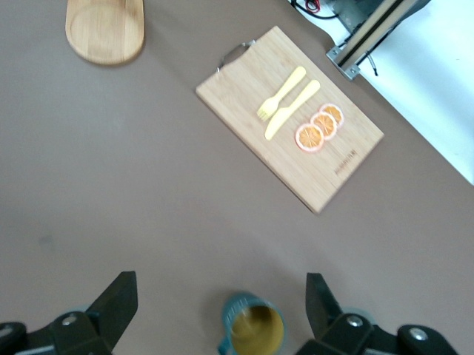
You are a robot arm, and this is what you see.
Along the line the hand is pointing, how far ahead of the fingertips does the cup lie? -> 26.7cm
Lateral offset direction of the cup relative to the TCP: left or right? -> right
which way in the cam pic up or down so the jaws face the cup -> down
